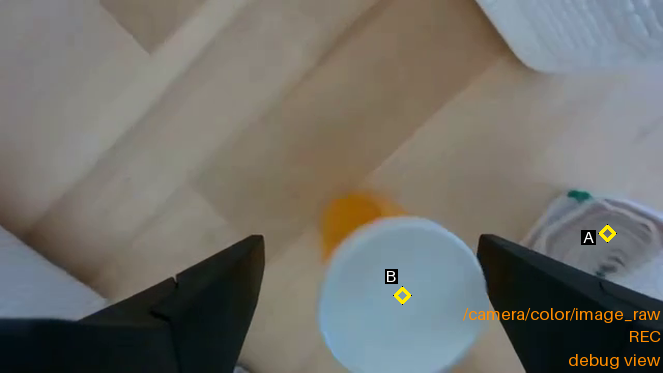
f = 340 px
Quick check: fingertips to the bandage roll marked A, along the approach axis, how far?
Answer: 3.3 centimetres from the fingertips.
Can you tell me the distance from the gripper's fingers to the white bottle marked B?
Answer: Around 3.1 centimetres to the white bottle marked B.
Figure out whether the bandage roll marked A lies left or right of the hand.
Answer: Right for the bandage roll marked A.
